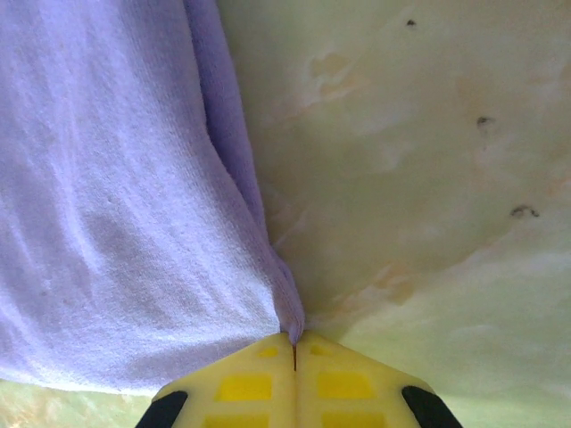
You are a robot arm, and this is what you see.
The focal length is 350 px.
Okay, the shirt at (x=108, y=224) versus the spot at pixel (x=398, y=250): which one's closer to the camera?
the spot at pixel (x=398, y=250)
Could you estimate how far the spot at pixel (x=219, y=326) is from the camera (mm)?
around 102 mm
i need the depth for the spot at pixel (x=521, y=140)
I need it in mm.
around 63 mm
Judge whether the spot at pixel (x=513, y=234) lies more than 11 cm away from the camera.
no
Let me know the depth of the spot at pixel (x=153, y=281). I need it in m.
around 0.106 m
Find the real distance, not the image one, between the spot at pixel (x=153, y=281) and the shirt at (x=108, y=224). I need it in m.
around 0.022 m
